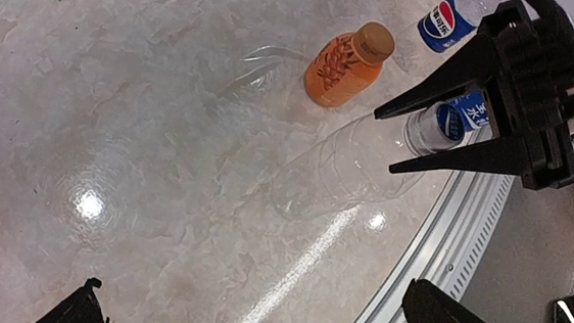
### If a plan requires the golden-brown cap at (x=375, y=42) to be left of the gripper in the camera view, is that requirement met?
no

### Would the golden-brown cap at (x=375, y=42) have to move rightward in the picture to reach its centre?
no

